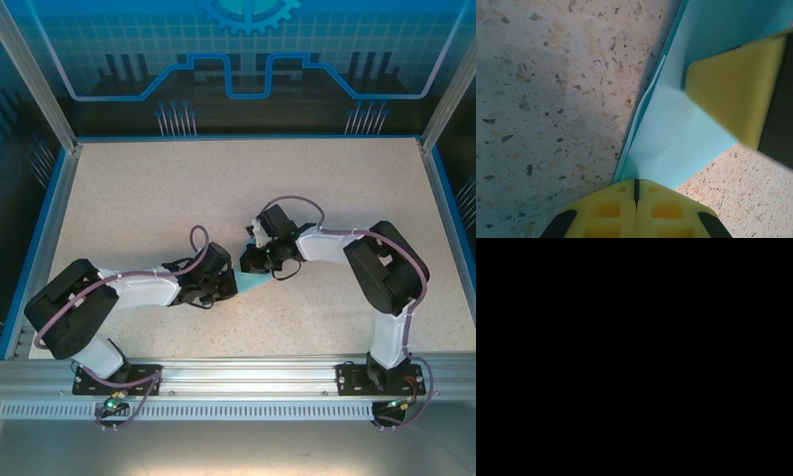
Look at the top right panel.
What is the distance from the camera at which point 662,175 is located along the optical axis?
4.06 inches

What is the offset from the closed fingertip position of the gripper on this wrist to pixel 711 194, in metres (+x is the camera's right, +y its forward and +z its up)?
(0.049, 0.033, -0.016)

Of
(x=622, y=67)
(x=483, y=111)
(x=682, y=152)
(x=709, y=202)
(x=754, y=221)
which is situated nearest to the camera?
(x=483, y=111)

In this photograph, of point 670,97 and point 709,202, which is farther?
point 709,202

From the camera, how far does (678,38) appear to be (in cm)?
9.1

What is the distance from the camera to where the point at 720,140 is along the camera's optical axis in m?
0.12

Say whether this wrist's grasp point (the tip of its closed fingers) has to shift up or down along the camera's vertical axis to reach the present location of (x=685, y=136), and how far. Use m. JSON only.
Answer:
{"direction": "up", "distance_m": 0.024}

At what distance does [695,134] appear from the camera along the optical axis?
4.30 inches

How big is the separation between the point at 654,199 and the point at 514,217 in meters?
0.05

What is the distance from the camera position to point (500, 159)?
0.07 meters

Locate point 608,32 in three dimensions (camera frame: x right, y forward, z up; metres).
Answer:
(-0.011, 0.076, 0.034)

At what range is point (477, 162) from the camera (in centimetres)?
6.3

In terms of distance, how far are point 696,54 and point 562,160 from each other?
80mm

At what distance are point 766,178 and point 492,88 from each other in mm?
195

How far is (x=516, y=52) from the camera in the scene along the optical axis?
0.06 metres

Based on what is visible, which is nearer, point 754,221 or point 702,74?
point 702,74

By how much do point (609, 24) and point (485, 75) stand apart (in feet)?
0.15

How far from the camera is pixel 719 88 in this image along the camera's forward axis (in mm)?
70

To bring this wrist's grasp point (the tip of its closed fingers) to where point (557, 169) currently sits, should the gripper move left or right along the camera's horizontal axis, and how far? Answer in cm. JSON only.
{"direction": "left", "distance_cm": 3.2}

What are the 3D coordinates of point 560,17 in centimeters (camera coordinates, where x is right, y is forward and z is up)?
(-2.6, 6.8, 3.6)

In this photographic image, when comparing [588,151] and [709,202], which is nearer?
[588,151]

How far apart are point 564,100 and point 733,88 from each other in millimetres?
60

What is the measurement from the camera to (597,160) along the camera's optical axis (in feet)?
0.28

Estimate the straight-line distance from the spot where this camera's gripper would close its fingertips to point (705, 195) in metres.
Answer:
0.06

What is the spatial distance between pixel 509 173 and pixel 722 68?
8.5 cm

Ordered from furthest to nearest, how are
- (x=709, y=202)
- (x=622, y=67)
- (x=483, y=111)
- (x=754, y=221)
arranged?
(x=754, y=221)
(x=709, y=202)
(x=622, y=67)
(x=483, y=111)

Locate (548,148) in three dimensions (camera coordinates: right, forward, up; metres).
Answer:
(-0.033, 0.073, -0.011)
